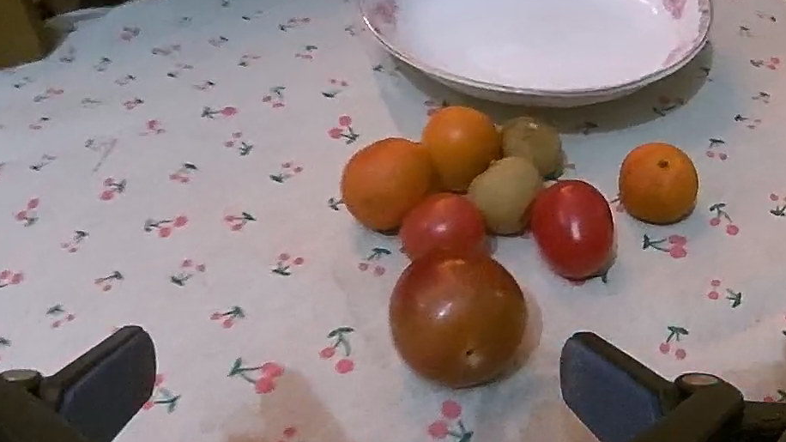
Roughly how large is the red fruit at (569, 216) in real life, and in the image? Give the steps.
Physical size: about 3.5 cm
Endpoints: (554, 183), (595, 273)
Apparent size = sqrt((595 - 554)^2 + (273 - 183)^2) = 99 px
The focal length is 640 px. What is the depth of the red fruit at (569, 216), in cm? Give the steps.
Depth = focal length * physical size / apparent size = 640 * 3.5 / 99 = 22.6 cm
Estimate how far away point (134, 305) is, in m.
0.234
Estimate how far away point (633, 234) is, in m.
0.228
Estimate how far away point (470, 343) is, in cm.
17.8
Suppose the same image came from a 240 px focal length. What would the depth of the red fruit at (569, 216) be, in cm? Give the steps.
Depth = focal length * physical size / apparent size = 240 * 3.5 / 99 = 8.5 cm
